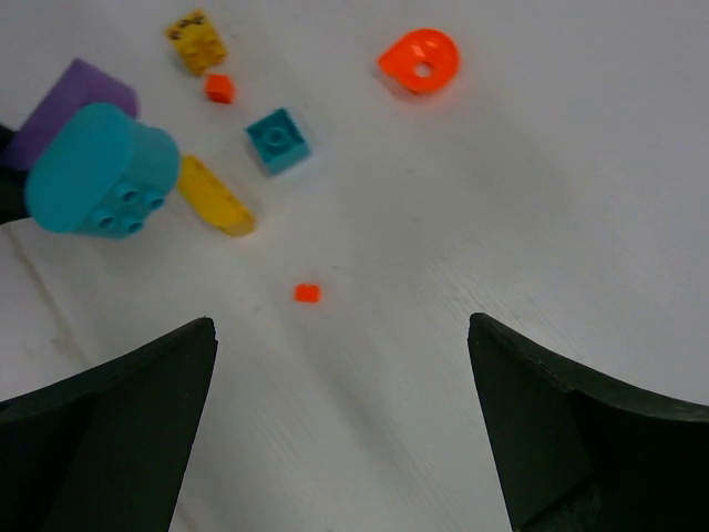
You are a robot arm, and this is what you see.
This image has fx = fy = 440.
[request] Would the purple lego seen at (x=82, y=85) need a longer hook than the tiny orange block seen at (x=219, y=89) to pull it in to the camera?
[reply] no
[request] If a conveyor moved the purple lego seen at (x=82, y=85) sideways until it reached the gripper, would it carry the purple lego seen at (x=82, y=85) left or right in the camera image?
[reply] right
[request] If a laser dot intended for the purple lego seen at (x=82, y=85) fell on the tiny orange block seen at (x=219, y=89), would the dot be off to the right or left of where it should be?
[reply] right
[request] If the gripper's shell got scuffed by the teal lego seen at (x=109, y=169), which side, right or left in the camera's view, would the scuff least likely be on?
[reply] right
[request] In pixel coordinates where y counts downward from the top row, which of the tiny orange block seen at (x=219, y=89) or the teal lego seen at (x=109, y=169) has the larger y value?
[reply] the teal lego
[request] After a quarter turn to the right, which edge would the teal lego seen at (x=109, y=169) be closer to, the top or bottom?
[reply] top
